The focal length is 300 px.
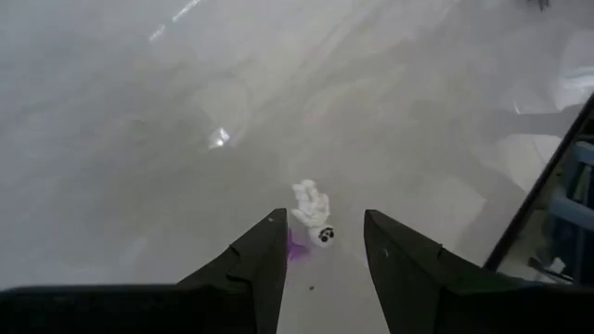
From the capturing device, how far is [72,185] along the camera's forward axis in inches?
4.72

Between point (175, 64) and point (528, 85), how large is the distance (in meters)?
0.245

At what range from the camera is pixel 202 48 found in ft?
0.437

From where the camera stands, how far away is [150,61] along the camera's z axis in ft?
0.413

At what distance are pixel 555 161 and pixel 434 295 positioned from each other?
26.4 cm

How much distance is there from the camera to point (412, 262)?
69mm

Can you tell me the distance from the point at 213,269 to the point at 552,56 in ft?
0.966

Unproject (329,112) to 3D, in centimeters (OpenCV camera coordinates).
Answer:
(1.6, -3.1, 16.1)

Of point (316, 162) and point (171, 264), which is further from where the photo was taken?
point (316, 162)

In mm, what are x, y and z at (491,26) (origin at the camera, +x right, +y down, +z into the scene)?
(130, -98, 202)

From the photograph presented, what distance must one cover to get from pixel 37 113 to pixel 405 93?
17.8cm

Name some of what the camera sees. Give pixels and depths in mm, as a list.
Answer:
- tabletop (139, 139): 127 mm
- purple trinket (296, 246): 162 mm
- white trinket (312, 206): 163 mm

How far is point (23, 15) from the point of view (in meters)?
0.109

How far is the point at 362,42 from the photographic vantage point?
6.47 inches

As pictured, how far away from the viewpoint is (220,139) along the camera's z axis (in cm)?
14.0

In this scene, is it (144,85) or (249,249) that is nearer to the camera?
(249,249)

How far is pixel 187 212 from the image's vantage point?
0.454 feet

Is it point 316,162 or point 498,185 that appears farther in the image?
point 498,185
